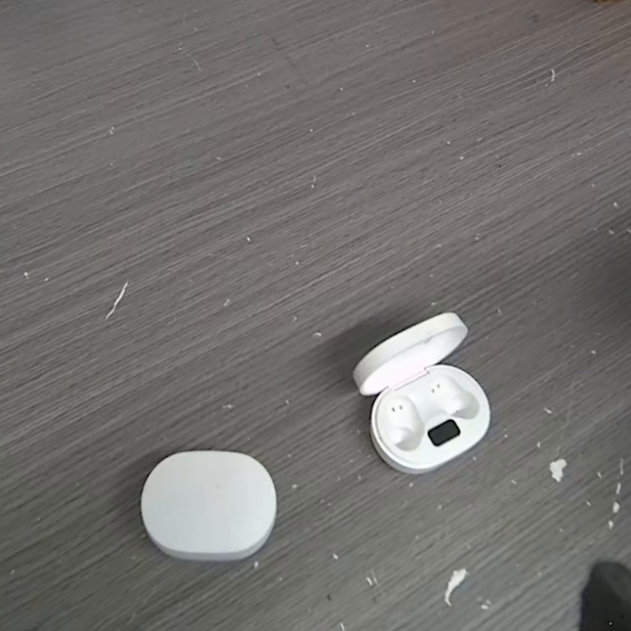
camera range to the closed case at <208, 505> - 11.3 inches
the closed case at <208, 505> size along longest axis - 2.4 inches
